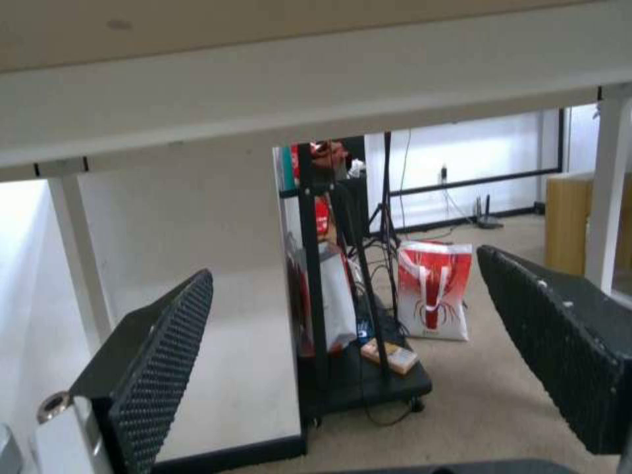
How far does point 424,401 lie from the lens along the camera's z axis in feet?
3.59

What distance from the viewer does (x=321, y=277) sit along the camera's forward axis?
1.12 metres

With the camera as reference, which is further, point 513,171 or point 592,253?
point 513,171

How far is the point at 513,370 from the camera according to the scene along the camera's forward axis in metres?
1.18

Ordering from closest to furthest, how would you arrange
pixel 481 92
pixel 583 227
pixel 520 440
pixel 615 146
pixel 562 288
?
pixel 562 288 → pixel 481 92 → pixel 615 146 → pixel 520 440 → pixel 583 227

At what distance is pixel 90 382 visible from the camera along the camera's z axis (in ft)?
0.25

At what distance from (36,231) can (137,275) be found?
0.838 feet

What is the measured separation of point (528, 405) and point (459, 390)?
0.21 m

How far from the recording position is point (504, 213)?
317.5cm

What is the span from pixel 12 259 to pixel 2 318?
12.6cm

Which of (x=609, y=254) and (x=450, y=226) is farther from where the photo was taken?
(x=450, y=226)

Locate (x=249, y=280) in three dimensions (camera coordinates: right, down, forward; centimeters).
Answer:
(-18.5, 7.0, 86.7)

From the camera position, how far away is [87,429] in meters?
0.07

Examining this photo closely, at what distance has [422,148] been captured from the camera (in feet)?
9.92

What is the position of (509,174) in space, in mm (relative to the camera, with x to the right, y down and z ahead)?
(1779, -496, 2963)

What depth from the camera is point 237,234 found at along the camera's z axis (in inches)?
33.19

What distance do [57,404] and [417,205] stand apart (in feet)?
10.57

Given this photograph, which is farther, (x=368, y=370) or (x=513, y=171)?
(x=513, y=171)

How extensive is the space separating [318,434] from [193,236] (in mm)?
603

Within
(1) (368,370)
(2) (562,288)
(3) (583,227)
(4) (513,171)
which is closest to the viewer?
(2) (562,288)

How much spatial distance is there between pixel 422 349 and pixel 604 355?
55.10 inches

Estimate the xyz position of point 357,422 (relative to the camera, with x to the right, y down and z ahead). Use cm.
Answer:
(12.9, 43.3, 105.1)

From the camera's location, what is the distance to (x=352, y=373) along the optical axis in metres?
1.13
